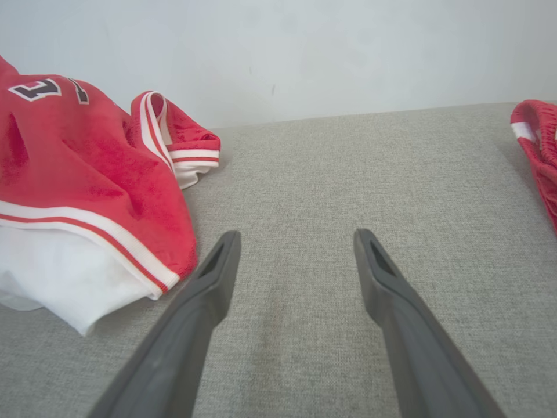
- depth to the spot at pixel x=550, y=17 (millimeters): 348
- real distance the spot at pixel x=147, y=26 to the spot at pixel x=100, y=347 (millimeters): 500
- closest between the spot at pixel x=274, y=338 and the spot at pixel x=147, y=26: spot at pixel x=274, y=338
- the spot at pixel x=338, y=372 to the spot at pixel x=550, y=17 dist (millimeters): 526
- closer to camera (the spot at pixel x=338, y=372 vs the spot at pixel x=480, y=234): spot at pixel x=338, y=372
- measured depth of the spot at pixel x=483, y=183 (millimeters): 185
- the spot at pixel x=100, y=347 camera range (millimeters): 151
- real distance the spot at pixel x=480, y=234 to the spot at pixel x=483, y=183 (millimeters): 53
